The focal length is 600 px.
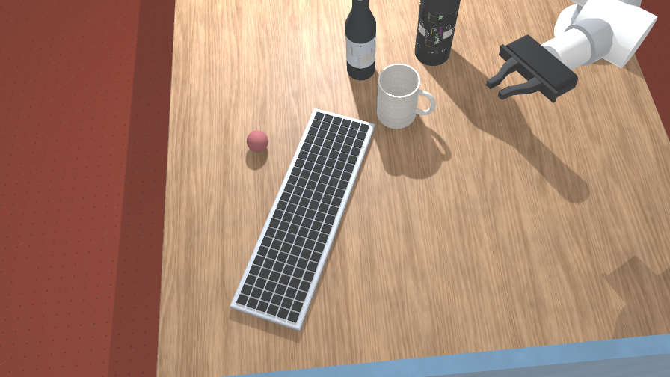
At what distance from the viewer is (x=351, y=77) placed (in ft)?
4.128

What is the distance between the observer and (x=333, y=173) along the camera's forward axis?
1137mm

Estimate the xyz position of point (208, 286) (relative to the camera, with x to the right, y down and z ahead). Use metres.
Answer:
(-0.226, 0.176, 1.063)

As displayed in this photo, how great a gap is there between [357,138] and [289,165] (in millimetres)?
143

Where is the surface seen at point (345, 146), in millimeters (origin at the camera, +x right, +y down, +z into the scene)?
(20, -83, 1164)

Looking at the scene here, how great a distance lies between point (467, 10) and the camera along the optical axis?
4.363 ft

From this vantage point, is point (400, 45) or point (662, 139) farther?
point (400, 45)

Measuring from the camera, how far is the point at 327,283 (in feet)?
3.466

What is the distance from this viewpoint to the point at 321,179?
1.133 metres

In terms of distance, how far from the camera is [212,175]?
3.827 ft

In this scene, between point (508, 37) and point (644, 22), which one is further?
point (508, 37)

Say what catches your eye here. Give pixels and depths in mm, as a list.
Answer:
- keyboard (303, 221): 1095 mm
- mug (401, 106): 1128 mm
- ball (257, 141): 1151 mm

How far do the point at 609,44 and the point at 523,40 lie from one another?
133 millimetres

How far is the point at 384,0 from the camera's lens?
4.441 feet

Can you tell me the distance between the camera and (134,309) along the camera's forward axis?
1.751 meters

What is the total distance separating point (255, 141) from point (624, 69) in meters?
0.776

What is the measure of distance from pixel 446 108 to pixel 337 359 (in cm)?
54.6

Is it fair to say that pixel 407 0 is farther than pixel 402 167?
Yes
